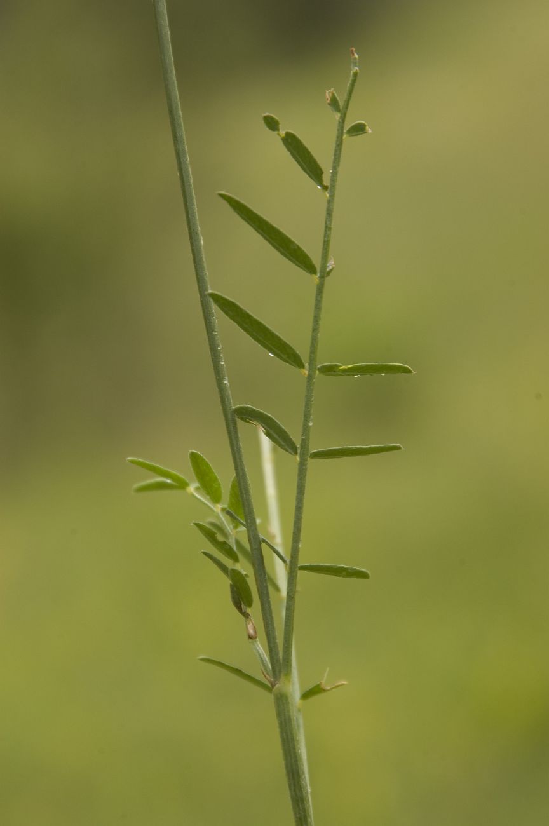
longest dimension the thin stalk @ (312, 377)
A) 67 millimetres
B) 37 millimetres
A
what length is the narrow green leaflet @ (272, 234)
15 millimetres
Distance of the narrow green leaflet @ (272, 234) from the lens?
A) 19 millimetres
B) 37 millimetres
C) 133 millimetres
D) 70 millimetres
C
